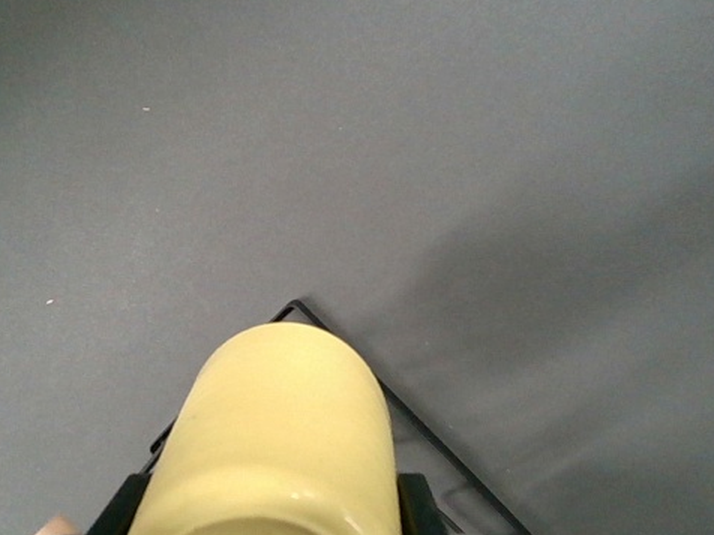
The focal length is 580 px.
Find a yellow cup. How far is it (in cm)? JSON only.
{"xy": [269, 496], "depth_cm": 11.3}
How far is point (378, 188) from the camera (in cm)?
31.3
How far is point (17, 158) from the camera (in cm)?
33.7
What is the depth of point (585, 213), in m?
0.301
